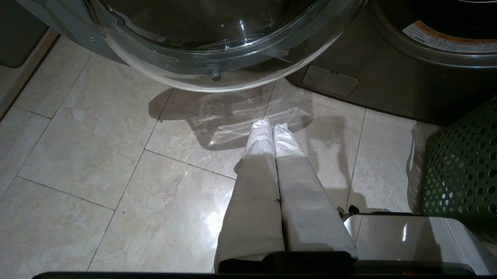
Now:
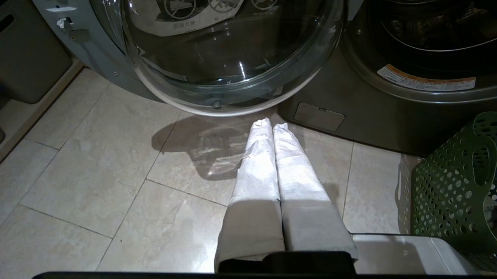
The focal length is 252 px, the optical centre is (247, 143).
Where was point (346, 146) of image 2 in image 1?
[357, 113]
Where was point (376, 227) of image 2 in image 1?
[384, 199]
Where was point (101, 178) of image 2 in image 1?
[98, 149]
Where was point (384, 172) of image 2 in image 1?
[397, 141]
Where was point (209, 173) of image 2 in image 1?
[211, 142]
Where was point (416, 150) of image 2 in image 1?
[434, 117]
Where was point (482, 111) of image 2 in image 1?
out of view
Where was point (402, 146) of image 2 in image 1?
[419, 113]
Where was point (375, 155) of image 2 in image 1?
[388, 122]
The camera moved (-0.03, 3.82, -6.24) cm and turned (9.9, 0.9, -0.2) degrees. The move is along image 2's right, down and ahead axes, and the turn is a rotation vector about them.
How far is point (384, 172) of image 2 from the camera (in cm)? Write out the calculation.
In image 1: (397, 141)
Lens distortion: small
Without the rotation = (397, 141) rotated by (-9.9, -0.9, 0.2) degrees = (394, 185)
Shift in y = 185 − 172 = 13 px
Pixels from centre = 185 − 143 = 42 px
Depth = (focal length × move down − pixels from centre × move ahead) / shift = (252 × 3.82 − 42 × (-6.24)) / 13 = (962.64 − (-262.08)) / 13 = 1224.72 / 13 = 94.2 cm
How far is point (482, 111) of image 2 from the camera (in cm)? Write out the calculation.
In image 1: out of view, so can't triangulate
Estimated depth ≈ 69.5 cm
